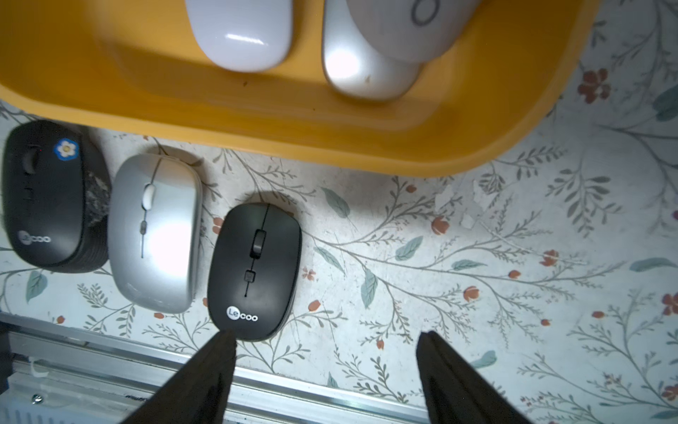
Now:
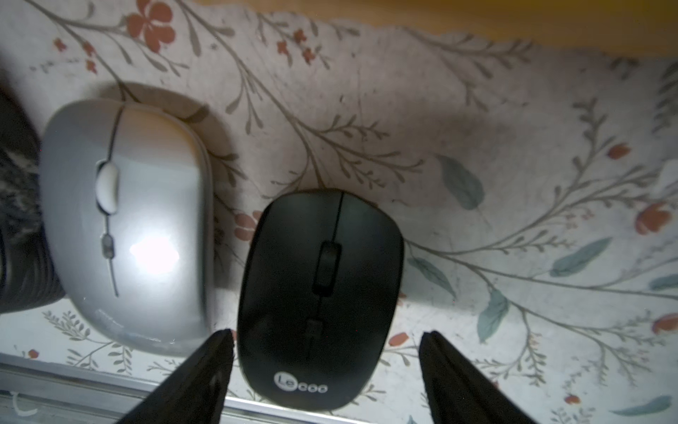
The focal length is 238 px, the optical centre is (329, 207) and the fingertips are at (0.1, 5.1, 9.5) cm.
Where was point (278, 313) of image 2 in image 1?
[230, 269]
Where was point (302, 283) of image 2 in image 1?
[244, 252]
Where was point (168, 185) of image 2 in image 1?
[179, 197]
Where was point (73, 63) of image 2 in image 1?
[136, 135]
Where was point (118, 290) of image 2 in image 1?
[143, 254]
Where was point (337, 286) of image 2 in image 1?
[263, 253]
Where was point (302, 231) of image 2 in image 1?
[246, 224]
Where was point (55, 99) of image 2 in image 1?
[124, 152]
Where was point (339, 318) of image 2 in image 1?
[264, 272]
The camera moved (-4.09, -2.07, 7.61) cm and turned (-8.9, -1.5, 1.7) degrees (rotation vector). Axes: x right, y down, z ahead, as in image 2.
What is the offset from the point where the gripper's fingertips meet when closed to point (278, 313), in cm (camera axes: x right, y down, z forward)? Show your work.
Match in image 1: (230, 269)
Lens distortion: small
Corrected for the turn = (230, 269) rotated by (8.9, 1.5, -1.7) degrees = (241, 233)
Disparity in y = 233 - 313 = -80 px
Pixels from centre = 233 - 207 = 26 px
Depth = (focal length * move down - pixels from centre * move ahead) / disparity = (238 * (-2.07) - 26 * 7.61) / (-80) = (-492.66 - 197.86) / (-80) = -690.52 / (-80) = 8.6 cm
Right of the camera: about -1.8 cm
Down from the camera: about 3.6 cm
Offset = (right, down, depth) - fingertips = (-1.8, 3.6, 8.6) - (0.1, 5.1, 9.5) = (-1.9, -1.5, -0.9) cm
If I closed now, would that point be between the fingertips? maybe
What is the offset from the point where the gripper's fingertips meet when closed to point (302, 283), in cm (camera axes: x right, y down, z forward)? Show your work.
Match in image 1: (244, 252)
Lens distortion: small
Corrected for the turn = (244, 252) rotated by (8.9, 1.5, -1.7) degrees = (253, 217)
Disparity in y = 217 - 283 = -66 px
Pixels from centre = 217 - 207 = 10 px
Depth = (focal length * move down - pixels from centre * move ahead) / disparity = (238 * (-2.07) - 10 * 7.61) / (-66) = (-492.66 - 76.1) / (-66) = -568.76 / (-66) = 8.6 cm
Right of the camera: about -1.0 cm
Down from the camera: about 2.6 cm
Offset = (right, down, depth) - fingertips = (-1.0, 2.6, 8.6) - (0.1, 5.1, 9.5) = (-1.1, -2.5, -0.9) cm
If I closed now, would that point be between the fingertips? no
